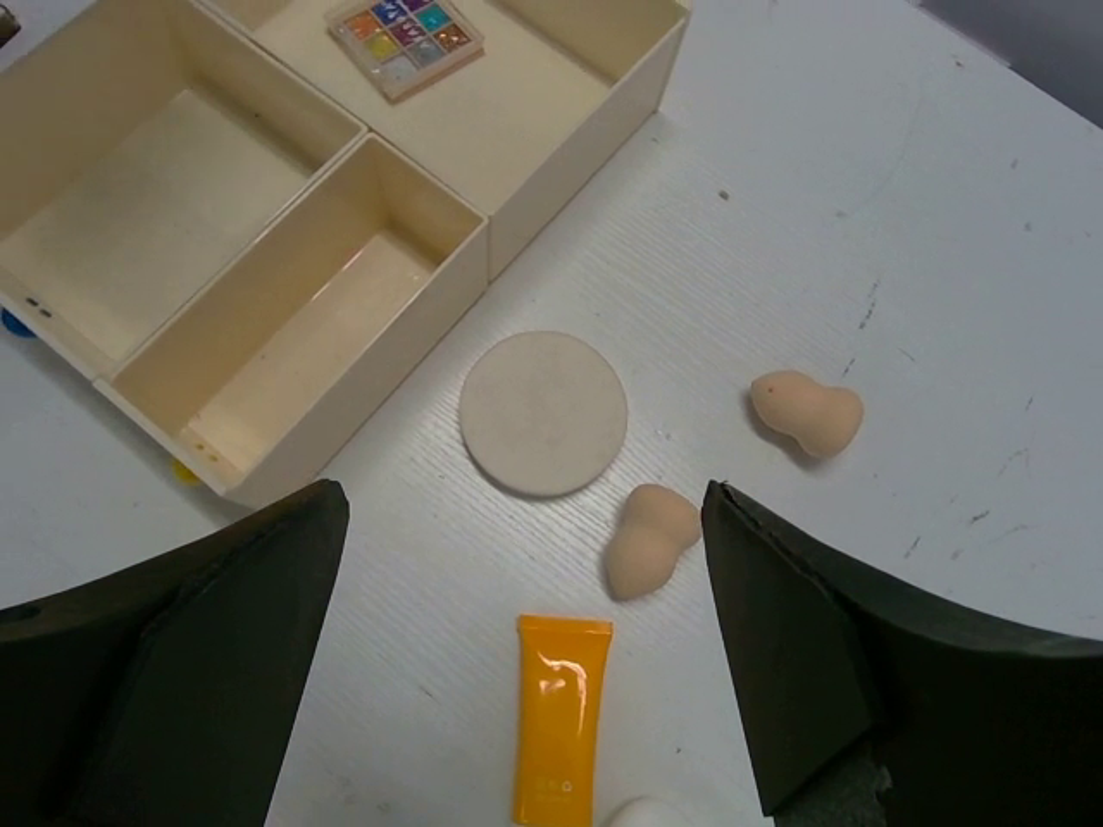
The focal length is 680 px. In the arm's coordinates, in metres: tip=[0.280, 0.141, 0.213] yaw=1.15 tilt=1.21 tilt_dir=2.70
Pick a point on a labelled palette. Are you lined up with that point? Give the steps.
Labelled palette: pixel (404, 43)
Going straight down, the gripper lands at: (507, 579)
Gap right in the image: about -0.074 m
Gap up in the image: about 0.317 m
Image right, in the arm's axes = (cos(yaw), sin(yaw)) = (cos(1.15), sin(1.15)) = (0.408, 0.913)
Image up, in the arm's axes = (-sin(yaw), cos(yaw)) = (-0.913, 0.408)
Move = gap right * image right + gap up * image up = -0.074 * (0.408, 0.913) + 0.317 * (-0.913, 0.408) = (-0.320, 0.062) m
Target = tip + move = (0.280, 0.141) + (-0.320, 0.062) = (-0.040, 0.203) m
Distance to move = sqrt((-0.320)^2 + 0.062^2) = 0.326 m
Lined up (within 0.02 m)? 0.326 >= 0.02, so no
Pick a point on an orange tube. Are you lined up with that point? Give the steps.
Orange tube: pixel (564, 653)
Going straight down, the gripper lands at: (507, 579)
Gap right in the image: about 0.029 m
Gap up in the image: about -0.034 m
Image right, in the arm's axes = (cos(yaw), sin(yaw)) = (cos(1.15), sin(1.15)) = (0.408, 0.913)
Image up, in the arm's axes = (-sin(yaw), cos(yaw)) = (-0.913, 0.408)
Move = gap right * image right + gap up * image up = 0.029 * (0.408, 0.913) + (-0.034) * (-0.913, 0.408) = (0.043, 0.013) m
Target = tip + move = (0.280, 0.141) + (0.043, 0.013) = (0.323, 0.154) m
Distance to move = sqrt(0.043^2 + 0.013^2) = 0.045 m
Lined up (within 0.02 m)? 0.045 >= 0.02, so no
